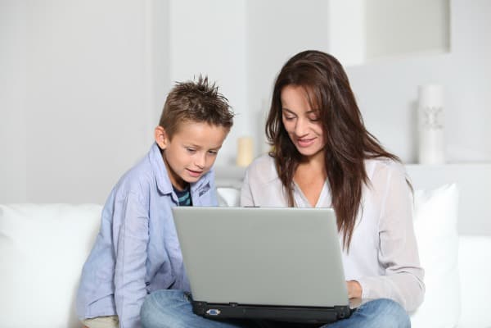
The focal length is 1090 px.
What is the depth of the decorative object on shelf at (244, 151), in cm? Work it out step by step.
Edges: (246, 136), (244, 167)
True span: about 13.4 cm
Span in pixels = sqrt((246 - 244)^2 + (167 - 136)^2) = 31 px
Distance = focal length * true span / span in pixels = 1090 * 13.4 / 31 = 471.2 cm
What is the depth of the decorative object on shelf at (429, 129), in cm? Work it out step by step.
Edges: (430, 84), (431, 164)
True span: about 29.1 cm
Span in pixels = sqrt((431 - 430)^2 + (164 - 84)^2) = 80 px
Distance = focal length * true span / span in pixels = 1090 * 29.1 / 80 = 396.5 cm
